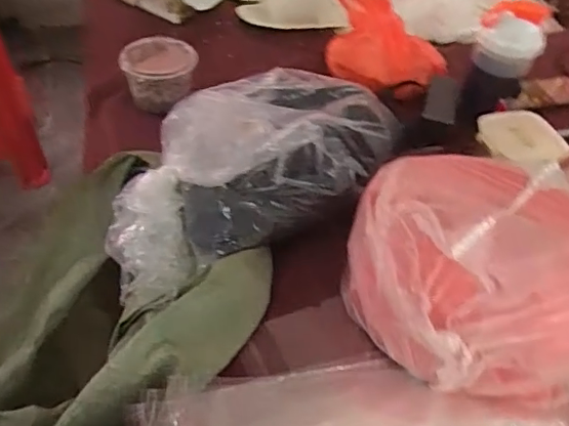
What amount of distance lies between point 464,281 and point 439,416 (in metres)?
0.14

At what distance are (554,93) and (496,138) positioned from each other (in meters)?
0.22

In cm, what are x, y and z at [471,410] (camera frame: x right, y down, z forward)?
(18.6, 19.6, 57.1)

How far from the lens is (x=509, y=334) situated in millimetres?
496

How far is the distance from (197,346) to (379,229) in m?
0.23

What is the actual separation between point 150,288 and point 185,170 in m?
0.14

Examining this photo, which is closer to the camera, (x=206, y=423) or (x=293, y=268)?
(x=206, y=423)

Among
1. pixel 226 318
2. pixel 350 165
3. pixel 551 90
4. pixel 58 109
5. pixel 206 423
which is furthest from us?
pixel 58 109

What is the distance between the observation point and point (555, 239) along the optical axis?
0.56 m

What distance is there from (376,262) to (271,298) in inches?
6.24

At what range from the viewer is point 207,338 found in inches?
24.49

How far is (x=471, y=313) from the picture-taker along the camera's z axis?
1.720 feet

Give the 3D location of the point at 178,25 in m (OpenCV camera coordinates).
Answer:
(-0.194, -0.346, 1.054)

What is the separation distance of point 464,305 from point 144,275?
35.2 cm

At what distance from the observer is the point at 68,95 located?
1706mm

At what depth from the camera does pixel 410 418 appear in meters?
0.56

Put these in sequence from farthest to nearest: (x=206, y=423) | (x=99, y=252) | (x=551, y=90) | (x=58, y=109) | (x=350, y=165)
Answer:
(x=58, y=109), (x=551, y=90), (x=99, y=252), (x=350, y=165), (x=206, y=423)

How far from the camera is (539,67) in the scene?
1036 mm

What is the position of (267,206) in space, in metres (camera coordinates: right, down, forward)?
(-0.021, -0.008, 0.676)

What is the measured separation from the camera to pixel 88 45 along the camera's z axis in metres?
1.83

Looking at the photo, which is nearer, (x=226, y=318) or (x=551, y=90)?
(x=226, y=318)

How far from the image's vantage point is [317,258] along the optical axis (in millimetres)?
686
